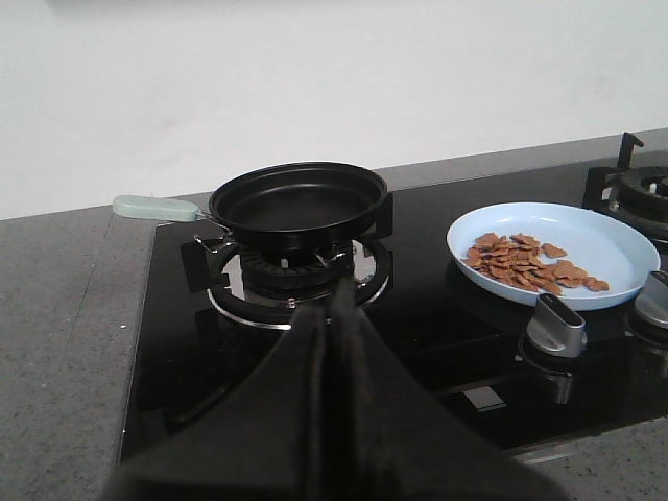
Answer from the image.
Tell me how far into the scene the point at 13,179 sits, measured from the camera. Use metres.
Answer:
around 0.664 metres
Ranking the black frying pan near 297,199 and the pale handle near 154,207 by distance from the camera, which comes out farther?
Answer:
the black frying pan
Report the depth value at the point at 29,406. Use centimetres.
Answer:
around 37.7 centimetres
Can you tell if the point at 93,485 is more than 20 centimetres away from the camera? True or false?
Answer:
true
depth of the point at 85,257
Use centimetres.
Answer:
around 57.8 centimetres
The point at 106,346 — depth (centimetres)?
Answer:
around 43.6 centimetres
